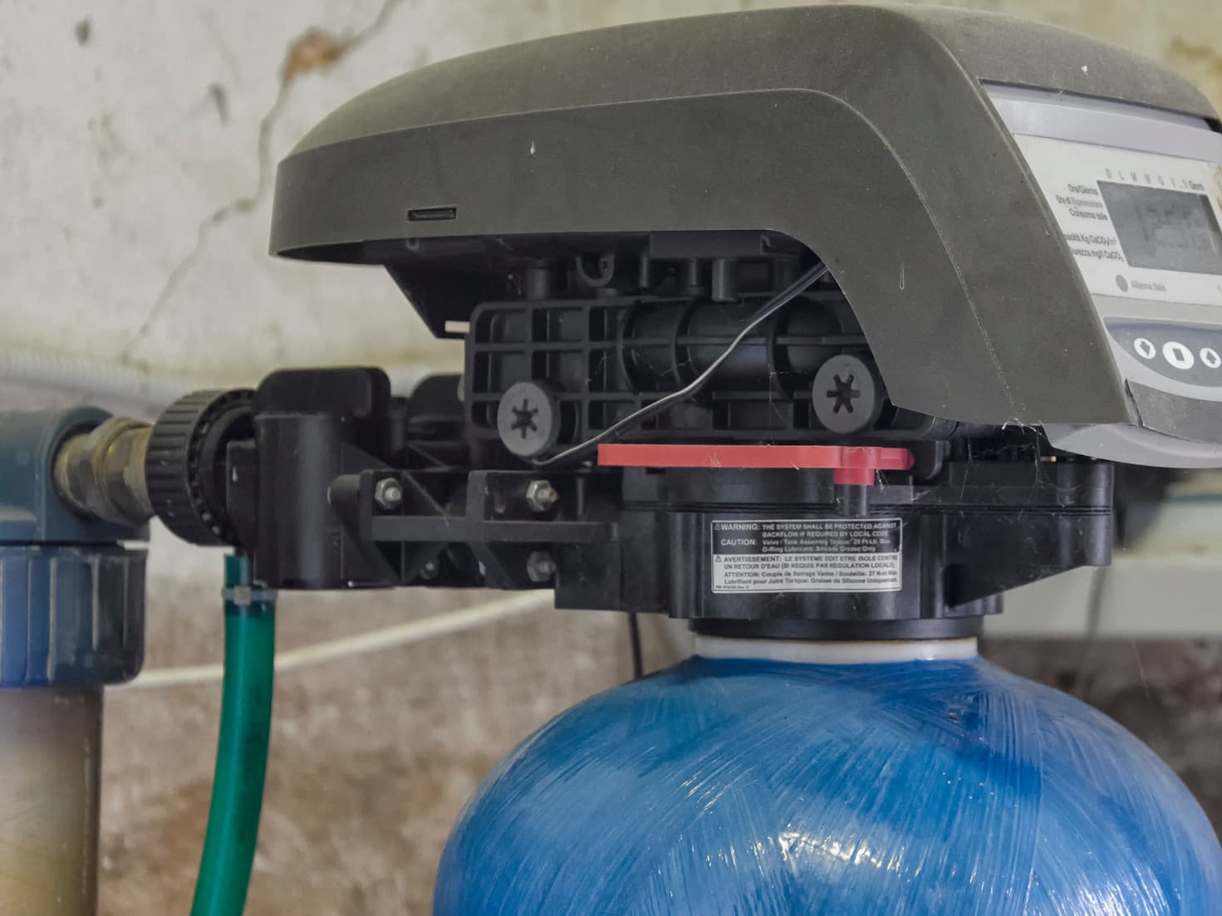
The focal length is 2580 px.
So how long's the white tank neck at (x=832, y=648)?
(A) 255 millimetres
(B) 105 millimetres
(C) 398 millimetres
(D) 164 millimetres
(B)
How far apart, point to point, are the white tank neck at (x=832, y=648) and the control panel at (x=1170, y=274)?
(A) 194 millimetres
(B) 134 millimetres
(A)
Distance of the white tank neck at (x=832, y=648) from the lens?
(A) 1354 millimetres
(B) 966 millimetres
(B)
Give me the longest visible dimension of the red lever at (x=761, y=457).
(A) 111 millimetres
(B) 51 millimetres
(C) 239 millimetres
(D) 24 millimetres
(A)
